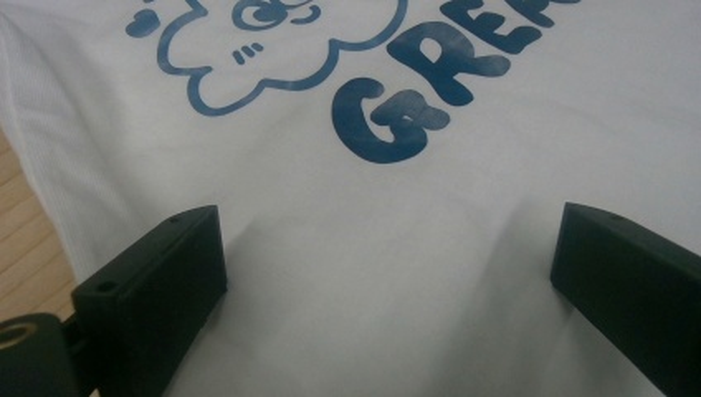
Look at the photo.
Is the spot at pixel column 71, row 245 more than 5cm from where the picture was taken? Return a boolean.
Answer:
True
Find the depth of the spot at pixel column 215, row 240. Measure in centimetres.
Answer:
8cm
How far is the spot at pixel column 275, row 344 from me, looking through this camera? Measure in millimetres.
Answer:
82mm
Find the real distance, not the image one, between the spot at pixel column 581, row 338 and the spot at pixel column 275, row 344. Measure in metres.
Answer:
0.07m
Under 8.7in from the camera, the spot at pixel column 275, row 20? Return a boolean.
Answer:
True
